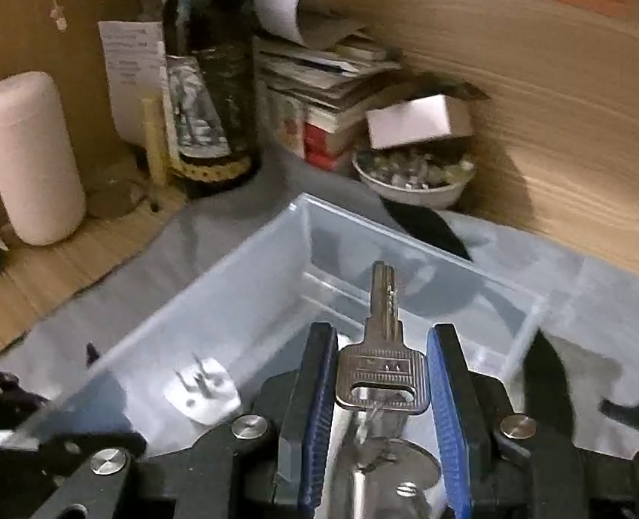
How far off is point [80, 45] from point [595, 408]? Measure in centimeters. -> My estimate is 54.8 cm.
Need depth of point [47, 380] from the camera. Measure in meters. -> Roughly 0.274 m from the viewpoint.
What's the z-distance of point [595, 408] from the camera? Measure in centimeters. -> It's roughly 24.6 cm from the lens.
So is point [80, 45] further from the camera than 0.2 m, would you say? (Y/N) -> Y
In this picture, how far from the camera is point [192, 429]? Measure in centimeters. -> The depth is 25.2 cm.
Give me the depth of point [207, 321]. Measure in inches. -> It's about 10.1 in away.
